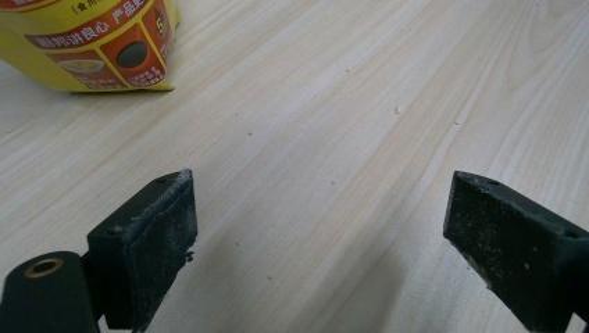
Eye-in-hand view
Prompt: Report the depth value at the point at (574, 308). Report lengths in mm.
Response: 62 mm

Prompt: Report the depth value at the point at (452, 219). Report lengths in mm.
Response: 87 mm

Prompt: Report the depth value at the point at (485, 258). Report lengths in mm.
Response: 78 mm

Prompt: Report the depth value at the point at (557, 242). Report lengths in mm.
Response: 59 mm

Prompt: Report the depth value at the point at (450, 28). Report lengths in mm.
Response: 181 mm

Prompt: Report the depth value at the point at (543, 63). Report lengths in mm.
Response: 173 mm

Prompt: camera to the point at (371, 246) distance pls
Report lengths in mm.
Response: 118 mm

